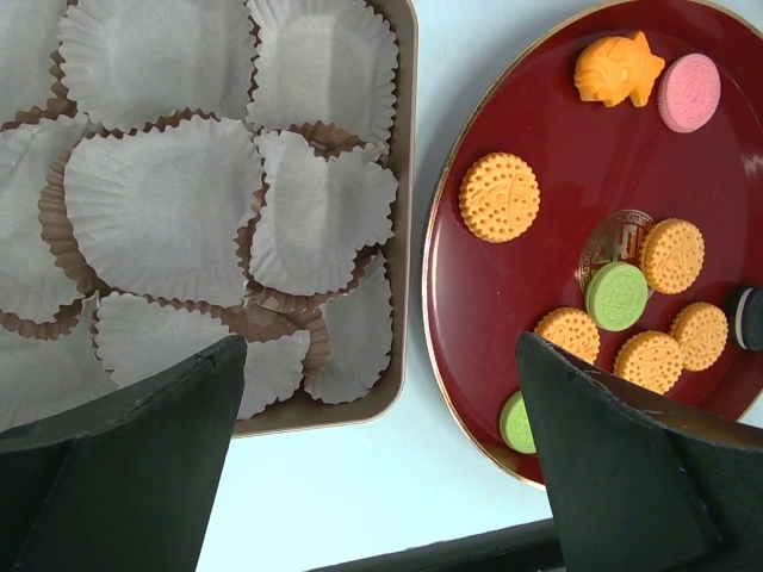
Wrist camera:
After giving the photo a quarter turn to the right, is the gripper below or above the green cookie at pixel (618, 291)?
Above.
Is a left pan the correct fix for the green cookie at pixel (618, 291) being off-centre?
No.
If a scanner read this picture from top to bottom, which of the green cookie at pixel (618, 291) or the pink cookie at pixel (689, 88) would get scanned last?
The green cookie.
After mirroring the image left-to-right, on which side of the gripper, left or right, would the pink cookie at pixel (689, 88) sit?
Left.
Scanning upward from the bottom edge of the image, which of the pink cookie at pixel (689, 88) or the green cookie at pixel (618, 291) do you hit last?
The pink cookie.
